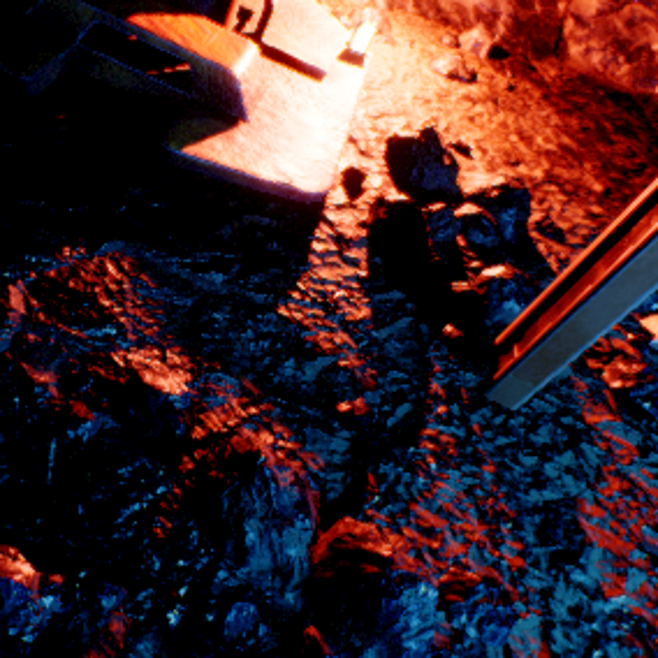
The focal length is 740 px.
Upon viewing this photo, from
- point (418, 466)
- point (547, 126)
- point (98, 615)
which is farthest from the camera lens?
point (547, 126)

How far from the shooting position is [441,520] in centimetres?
212

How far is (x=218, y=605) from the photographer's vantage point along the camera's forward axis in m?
1.70

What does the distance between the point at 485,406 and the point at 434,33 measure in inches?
124

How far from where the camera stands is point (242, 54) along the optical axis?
9.24ft

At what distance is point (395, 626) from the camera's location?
1727 millimetres

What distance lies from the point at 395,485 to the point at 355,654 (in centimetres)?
55

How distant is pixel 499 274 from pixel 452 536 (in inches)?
40.8

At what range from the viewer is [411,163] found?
3200 millimetres

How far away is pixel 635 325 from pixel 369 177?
1175mm

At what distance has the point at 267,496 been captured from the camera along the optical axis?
178 centimetres

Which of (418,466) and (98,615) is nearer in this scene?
(98,615)

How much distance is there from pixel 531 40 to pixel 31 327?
433 cm

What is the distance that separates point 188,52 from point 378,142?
3.41 feet

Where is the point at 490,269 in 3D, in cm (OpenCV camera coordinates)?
(54, -21, 282)

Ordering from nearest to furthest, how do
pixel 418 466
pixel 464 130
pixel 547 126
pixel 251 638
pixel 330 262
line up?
pixel 251 638 → pixel 418 466 → pixel 330 262 → pixel 464 130 → pixel 547 126

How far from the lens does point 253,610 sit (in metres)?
1.72

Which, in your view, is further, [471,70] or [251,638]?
[471,70]

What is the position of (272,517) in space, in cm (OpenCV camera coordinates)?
(-15, 45, 178)

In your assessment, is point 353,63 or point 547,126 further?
point 547,126

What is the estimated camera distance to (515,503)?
2.26m

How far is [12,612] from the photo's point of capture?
1.37m

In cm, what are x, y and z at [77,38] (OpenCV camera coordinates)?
(-95, -110, 265)
